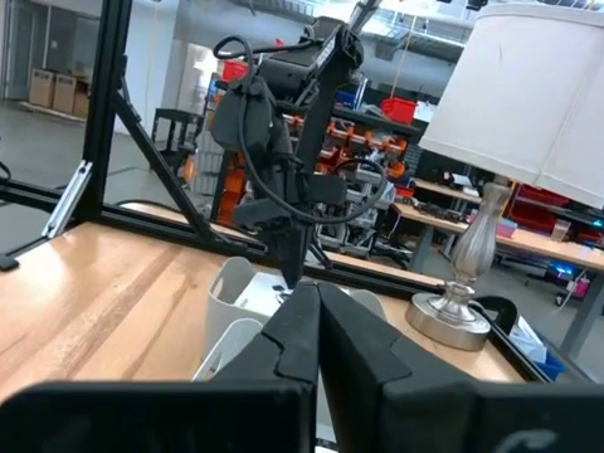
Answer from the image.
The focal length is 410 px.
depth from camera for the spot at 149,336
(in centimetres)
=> 43.5 centimetres.
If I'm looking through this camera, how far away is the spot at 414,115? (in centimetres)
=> 233.5 centimetres.
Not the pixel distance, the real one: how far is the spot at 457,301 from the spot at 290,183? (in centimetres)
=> 36.7 centimetres.
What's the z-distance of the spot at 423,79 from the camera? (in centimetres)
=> 457.8 centimetres.
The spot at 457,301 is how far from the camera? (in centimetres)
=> 66.4 centimetres.
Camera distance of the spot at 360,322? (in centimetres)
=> 7.9 centimetres.
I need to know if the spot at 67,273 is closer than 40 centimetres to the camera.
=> No.
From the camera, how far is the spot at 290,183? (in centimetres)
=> 46.9 centimetres.
